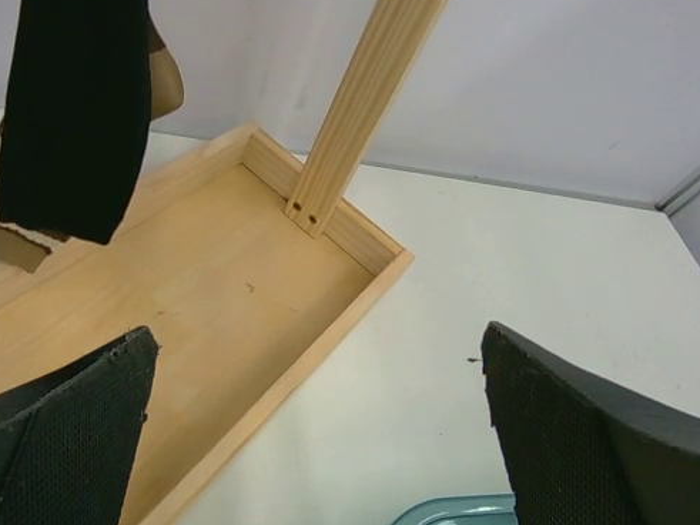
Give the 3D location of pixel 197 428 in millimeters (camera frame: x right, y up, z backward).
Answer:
(-122, -133, -440)

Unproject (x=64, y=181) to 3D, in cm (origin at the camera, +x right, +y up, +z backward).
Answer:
(-15.6, 4.4, -29.7)

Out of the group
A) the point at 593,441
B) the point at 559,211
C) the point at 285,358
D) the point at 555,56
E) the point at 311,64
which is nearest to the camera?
the point at 593,441

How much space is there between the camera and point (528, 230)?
0.784 m

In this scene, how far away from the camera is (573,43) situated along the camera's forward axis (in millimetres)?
673

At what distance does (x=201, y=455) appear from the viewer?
0.429 meters

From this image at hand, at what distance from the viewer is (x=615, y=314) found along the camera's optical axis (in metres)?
0.746

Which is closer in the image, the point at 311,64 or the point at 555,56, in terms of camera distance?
the point at 311,64

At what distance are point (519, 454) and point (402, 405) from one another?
0.426 metres

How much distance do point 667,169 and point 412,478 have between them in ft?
2.318

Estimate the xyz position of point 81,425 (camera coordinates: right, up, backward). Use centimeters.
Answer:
(-5.0, -3.0, -10.0)

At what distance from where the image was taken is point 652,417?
8.7 cm

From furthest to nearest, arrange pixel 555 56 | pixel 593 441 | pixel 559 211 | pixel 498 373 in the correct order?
pixel 559 211, pixel 555 56, pixel 498 373, pixel 593 441

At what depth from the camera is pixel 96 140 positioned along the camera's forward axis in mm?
281

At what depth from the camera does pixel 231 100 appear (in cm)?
63.5

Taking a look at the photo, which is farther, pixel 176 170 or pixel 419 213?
pixel 419 213

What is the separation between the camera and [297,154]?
2.310 feet

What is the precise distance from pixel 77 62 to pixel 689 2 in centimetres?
68.9

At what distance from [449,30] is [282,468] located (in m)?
0.484

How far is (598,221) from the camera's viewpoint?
2.843 ft

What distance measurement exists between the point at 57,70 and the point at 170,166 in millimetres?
285

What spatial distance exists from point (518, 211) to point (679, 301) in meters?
0.269

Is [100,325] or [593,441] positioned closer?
[593,441]
